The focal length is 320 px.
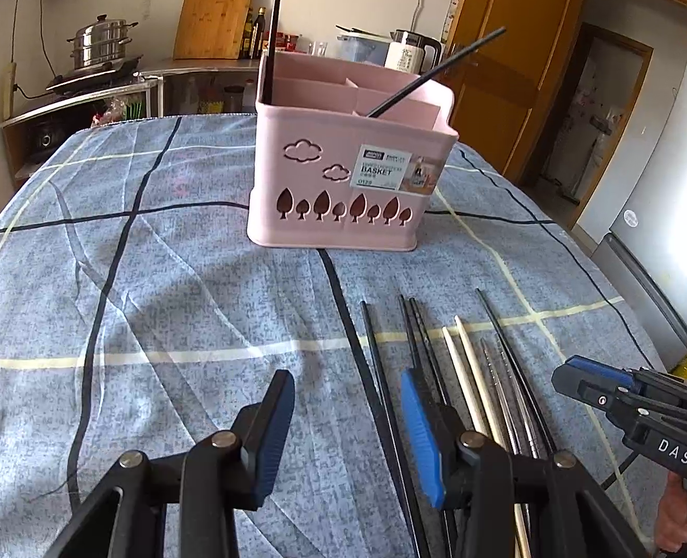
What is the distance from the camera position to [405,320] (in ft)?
0.685

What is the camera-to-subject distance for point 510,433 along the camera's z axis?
15.9 cm

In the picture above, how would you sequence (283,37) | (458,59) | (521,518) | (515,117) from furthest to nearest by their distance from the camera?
1. (515,117)
2. (283,37)
3. (458,59)
4. (521,518)

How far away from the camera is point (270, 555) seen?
95 millimetres

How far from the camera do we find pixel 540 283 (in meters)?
0.277

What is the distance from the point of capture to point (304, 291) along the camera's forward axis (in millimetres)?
211

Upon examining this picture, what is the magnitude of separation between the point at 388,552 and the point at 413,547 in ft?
0.041

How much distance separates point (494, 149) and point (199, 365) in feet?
5.952

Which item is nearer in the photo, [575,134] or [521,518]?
[521,518]

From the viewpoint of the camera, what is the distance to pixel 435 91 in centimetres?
23.1

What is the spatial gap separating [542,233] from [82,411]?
496 mm

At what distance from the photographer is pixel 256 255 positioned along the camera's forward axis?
22.5 centimetres

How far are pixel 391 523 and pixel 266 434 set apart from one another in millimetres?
91

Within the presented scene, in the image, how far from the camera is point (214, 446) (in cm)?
6.9

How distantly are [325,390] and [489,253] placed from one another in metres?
0.217

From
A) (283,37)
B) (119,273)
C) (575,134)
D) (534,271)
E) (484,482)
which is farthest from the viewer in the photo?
(575,134)

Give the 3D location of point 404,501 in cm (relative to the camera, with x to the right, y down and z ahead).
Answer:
(2.9, 10.6, 12.5)

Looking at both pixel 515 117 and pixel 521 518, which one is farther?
pixel 515 117

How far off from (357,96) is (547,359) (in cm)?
25.0

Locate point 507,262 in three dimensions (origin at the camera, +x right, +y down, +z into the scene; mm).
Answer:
(162, -18, 288)

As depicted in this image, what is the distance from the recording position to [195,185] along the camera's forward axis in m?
0.282

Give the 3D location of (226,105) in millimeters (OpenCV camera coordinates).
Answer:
(-524, -789, 1228)

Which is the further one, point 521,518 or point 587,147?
point 587,147
